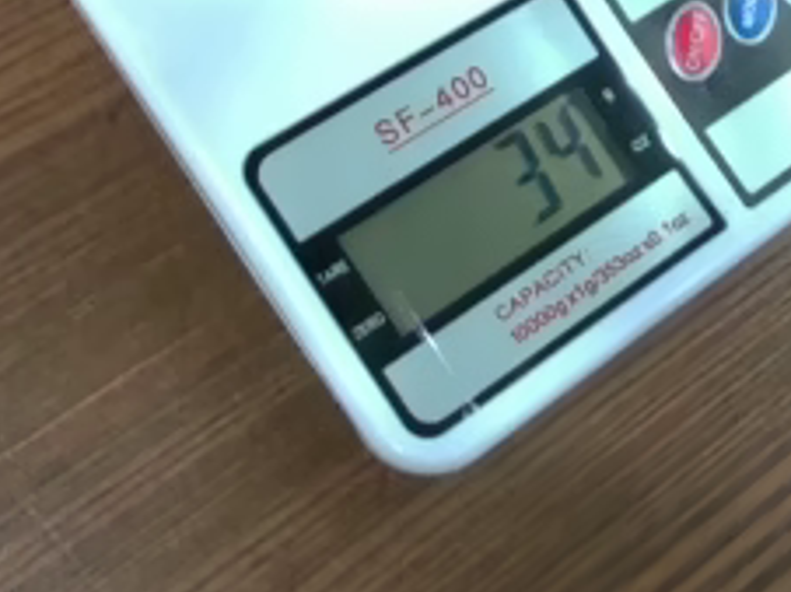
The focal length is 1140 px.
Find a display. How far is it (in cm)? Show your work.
Position in the image: (533, 176)
Endpoints: (371, 286), (599, 130)
Span in pixels = sqrt((599 - 371)^2 + (286 - 130)^2) = 276 px
Physical span: about 4.9 cm
Distance from the camera = focal length * physical span / span in pixels = 1140 * 4.9 / 276 = 20.2 cm
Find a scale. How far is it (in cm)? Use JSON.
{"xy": [533, 29], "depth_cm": 20.5}
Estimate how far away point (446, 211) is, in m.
0.194
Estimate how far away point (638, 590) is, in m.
0.201
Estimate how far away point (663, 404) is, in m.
0.212
